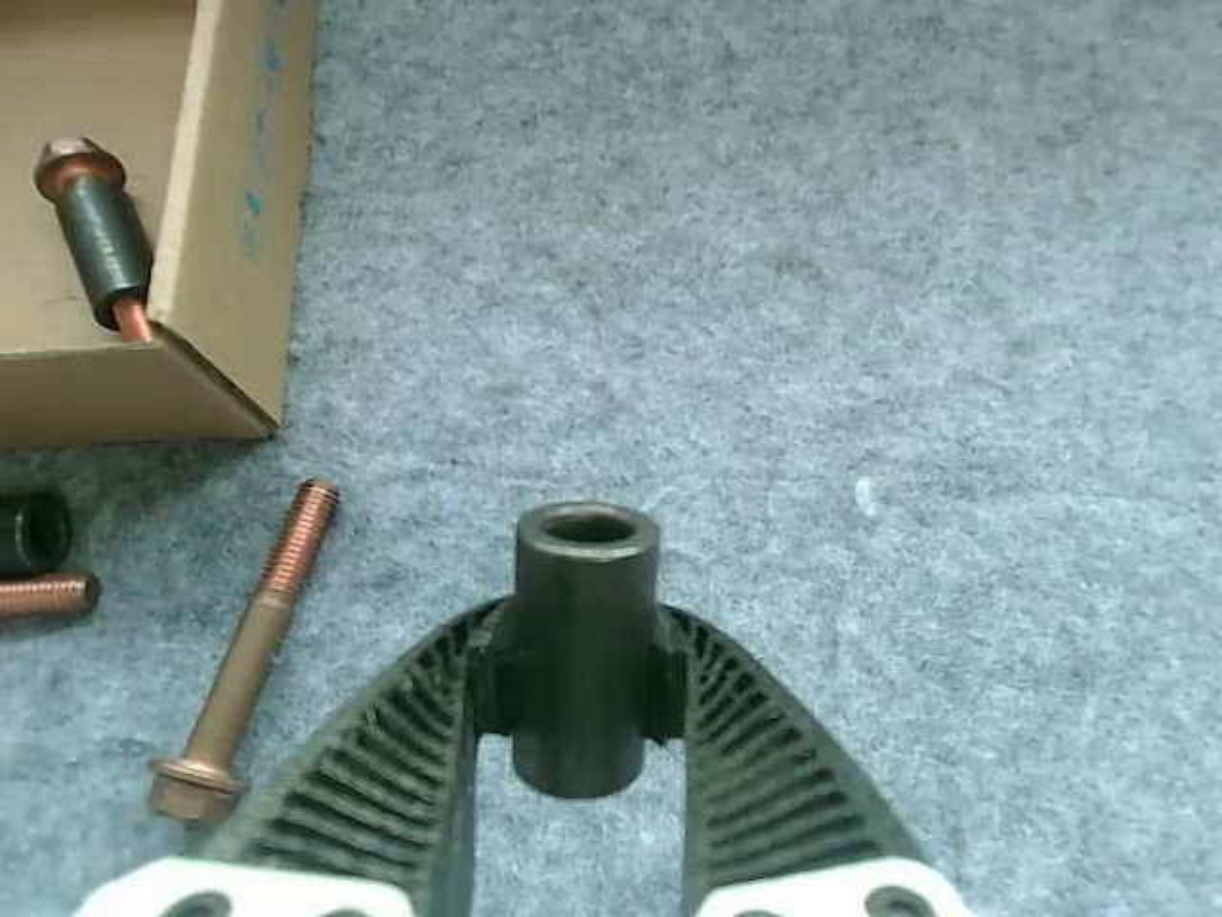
Query: How wide does the black sleeve measure?
Result: 0.8 inches
Query: Checking: how far is the black sleeve from my camera right now?
Result: 4.2 inches
Query: Give the true size of the black sleeve along its longest axis.
Result: 1.5 inches
